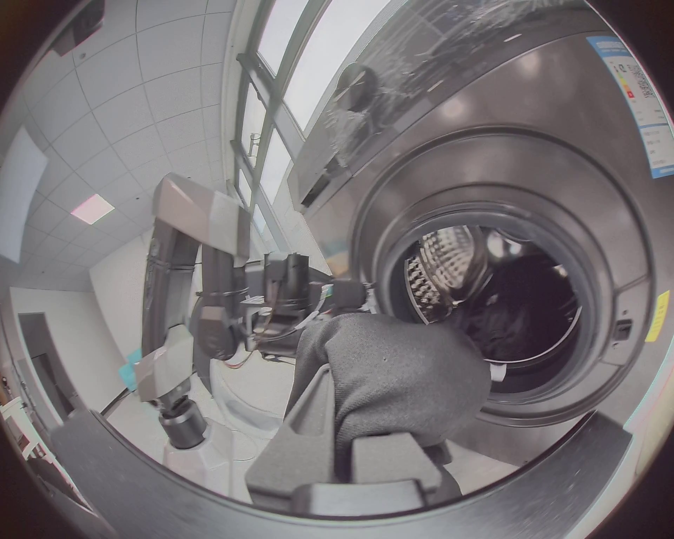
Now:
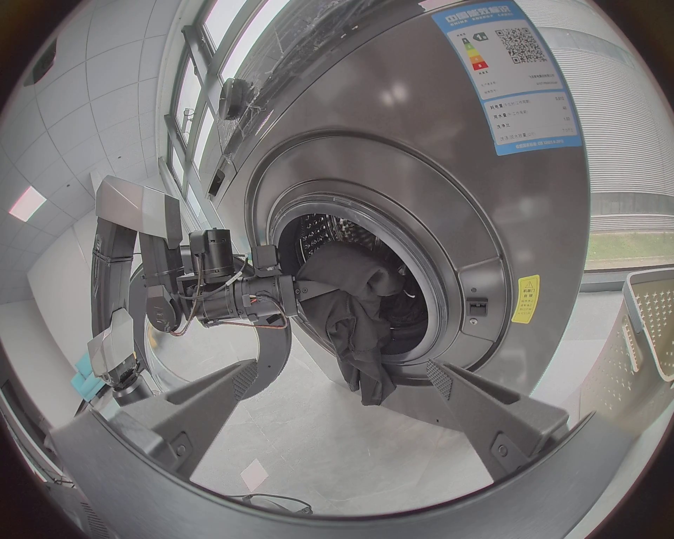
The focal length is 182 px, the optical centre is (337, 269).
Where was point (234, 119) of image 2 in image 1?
[360, 111]
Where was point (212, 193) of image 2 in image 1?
[305, 204]
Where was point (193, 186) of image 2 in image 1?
[261, 207]
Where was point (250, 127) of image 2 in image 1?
[387, 118]
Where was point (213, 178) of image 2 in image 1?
[312, 185]
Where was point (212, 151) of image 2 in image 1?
[313, 155]
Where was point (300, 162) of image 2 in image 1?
[458, 162]
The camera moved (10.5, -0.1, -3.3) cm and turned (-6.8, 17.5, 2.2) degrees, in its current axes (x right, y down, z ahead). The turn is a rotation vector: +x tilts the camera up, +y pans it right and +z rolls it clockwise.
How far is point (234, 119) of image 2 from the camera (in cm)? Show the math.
In image 1: (360, 111)
Lens distortion: too large to triangulate
Estimated depth ~ 17.6 cm
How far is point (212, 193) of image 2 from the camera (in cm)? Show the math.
In image 1: (305, 204)
Lens distortion: too large to triangulate
Estimated depth ~ 34.1 cm
